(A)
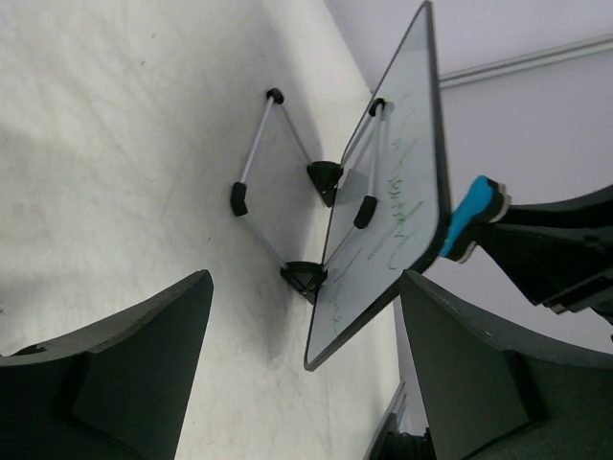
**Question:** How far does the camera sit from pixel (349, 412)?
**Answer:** 494 millimetres.

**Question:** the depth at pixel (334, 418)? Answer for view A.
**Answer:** 440 millimetres.

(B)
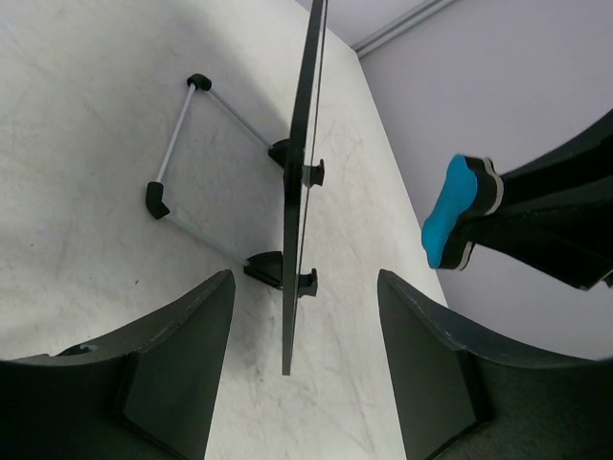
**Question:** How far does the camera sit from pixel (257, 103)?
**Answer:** 416 millimetres.

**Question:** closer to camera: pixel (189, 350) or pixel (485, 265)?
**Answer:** Pixel (189, 350).

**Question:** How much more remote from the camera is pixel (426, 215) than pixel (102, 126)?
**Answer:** 651 millimetres.

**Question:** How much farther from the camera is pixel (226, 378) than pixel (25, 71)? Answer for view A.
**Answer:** 101 millimetres.

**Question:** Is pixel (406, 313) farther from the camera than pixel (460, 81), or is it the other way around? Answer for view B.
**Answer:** Pixel (460, 81).

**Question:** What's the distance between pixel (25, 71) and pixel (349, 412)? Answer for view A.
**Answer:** 485 millimetres.

